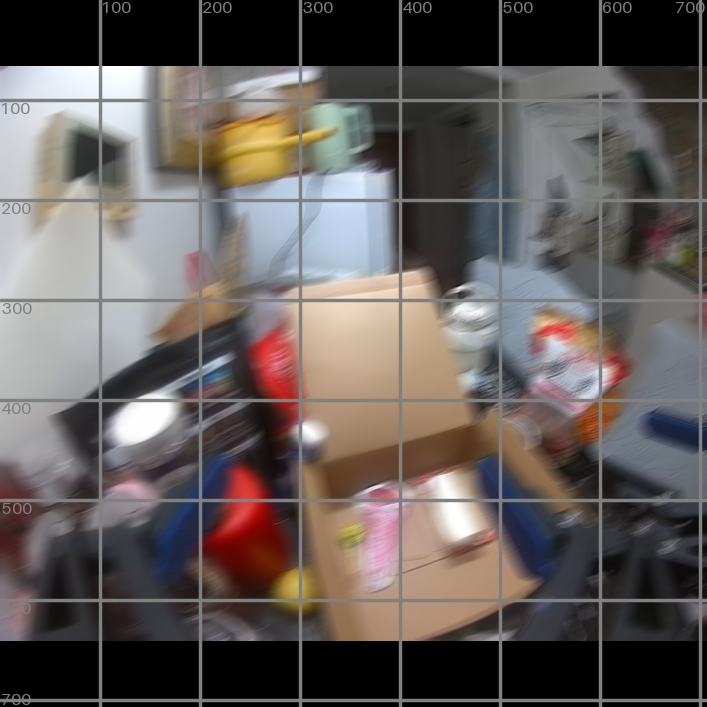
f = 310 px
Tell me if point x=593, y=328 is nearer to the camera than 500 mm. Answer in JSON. {"estimate": true}
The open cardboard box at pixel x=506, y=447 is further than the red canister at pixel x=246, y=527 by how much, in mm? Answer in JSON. {"estimate_mm": 117}
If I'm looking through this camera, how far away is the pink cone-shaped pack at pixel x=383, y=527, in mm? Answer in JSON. {"estimate_mm": 351}
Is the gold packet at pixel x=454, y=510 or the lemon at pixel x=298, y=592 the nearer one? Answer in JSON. {"estimate": "lemon"}
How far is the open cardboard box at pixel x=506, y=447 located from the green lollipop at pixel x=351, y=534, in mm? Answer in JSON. {"estimate_mm": 229}
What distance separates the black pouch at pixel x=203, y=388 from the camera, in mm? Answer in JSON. {"estimate_mm": 290}
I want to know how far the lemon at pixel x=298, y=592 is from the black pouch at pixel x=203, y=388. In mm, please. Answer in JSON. {"estimate_mm": 242}
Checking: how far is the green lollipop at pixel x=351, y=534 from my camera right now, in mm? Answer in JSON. {"estimate_mm": 335}
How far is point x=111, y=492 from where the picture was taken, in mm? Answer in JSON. {"estimate_mm": 149}
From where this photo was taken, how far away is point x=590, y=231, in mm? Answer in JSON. {"estimate_mm": 1689}
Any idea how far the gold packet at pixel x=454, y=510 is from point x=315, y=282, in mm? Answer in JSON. {"estimate_mm": 420}
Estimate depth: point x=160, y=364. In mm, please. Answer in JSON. {"estimate_mm": 257}
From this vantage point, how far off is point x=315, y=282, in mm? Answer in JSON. {"estimate_mm": 524}
